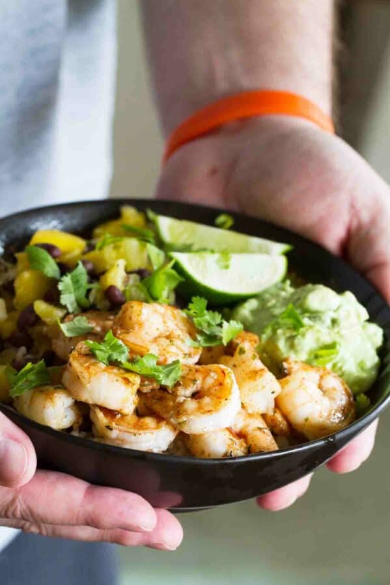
The cooked shrimp at pixel 198,399 appears at a camera distance of sixteen inches.
Taking the lime wedge at pixel 212,237 and the cilantro sprig at pixel 137,364 at their real sizes, the bigger is the lime wedge.
Taking its longest dimension, the yellow fruit piece at pixel 118,252 measures about one inch.
The depth of the yellow fruit piece at pixel 118,252 is nineteen inches.
The real-world distance between the mashed avocado at pixel 315,330 and the lime wedge at pixel 212,237 is approximately three inches.
